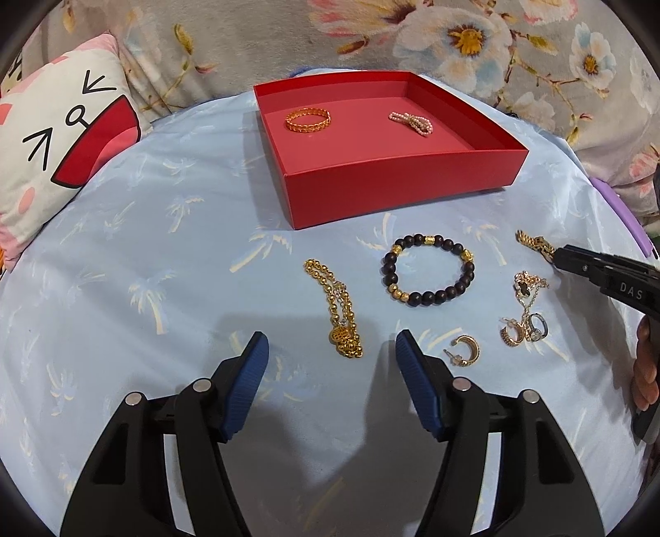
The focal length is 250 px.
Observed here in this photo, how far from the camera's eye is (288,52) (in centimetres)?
31.0

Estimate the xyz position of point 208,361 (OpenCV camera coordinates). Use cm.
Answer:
(-6.5, 4.9, 11.8)

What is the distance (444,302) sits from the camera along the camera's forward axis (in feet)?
0.475

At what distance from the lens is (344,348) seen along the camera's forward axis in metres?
0.125

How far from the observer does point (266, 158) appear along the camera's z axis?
0.801 ft

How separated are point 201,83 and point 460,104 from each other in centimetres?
43.6

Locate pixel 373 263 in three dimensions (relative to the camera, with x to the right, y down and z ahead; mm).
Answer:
(28, -3, 163)

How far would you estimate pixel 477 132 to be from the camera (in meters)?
0.239

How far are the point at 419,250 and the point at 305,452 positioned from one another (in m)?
0.145

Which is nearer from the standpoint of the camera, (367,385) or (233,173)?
(367,385)

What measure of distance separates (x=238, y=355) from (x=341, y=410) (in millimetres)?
60

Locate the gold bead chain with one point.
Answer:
(336, 314)

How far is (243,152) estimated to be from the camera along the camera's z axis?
25.2cm

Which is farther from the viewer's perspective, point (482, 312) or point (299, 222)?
point (299, 222)

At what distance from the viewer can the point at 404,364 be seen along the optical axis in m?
0.101

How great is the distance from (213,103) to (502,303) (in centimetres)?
49.4

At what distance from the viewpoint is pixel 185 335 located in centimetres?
12.5

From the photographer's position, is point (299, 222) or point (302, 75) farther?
point (302, 75)
